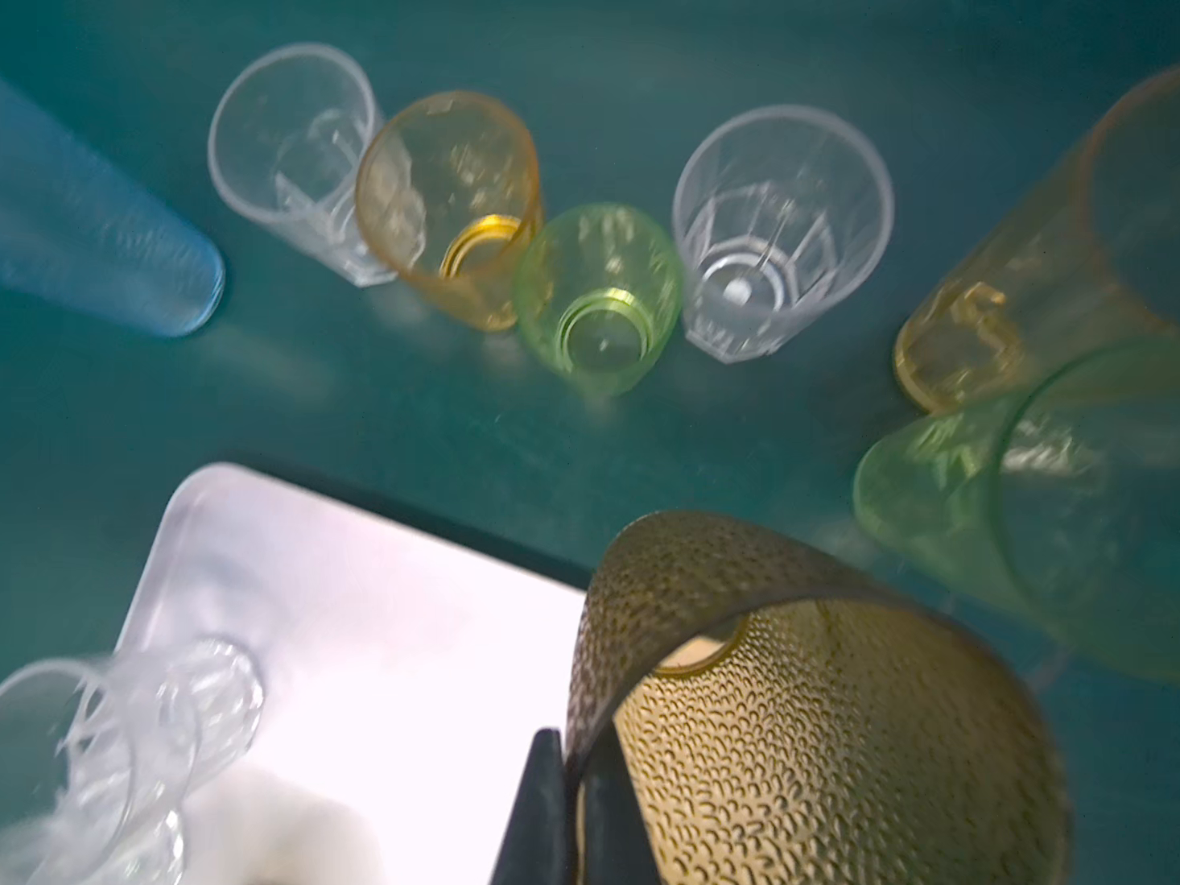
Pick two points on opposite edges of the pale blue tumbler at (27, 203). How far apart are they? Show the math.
True size ~ 7.5 cm
Edges: (1, 285), (55, 121)
Size in pixels = sqrt((55 - 1)**2 + (285 - 121)**2) = 173 px
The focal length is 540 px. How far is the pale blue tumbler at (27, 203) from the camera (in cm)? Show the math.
Distance from the camera = focal length * true size / size in pixels = 540 * 7.5 / 173 = 23.4 cm
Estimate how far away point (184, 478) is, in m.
0.334
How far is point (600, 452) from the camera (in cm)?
30.1
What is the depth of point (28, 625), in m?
0.335
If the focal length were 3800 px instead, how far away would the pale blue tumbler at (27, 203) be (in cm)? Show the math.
Distance from the camera = focal length * true size / size in pixels = 3800 * 7.5 / 173 = 164.7 cm
